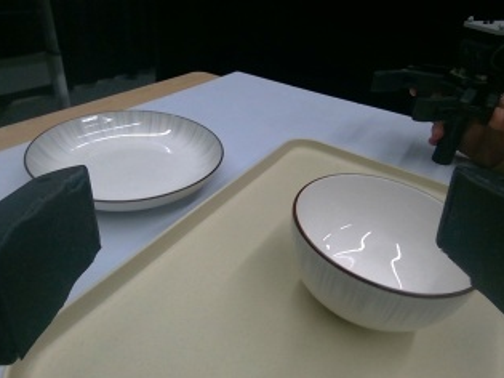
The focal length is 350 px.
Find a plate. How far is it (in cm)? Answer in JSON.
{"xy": [124, 157], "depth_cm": 37.2}
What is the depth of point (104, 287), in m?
0.22
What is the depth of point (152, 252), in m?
0.25
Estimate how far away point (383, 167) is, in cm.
39.4
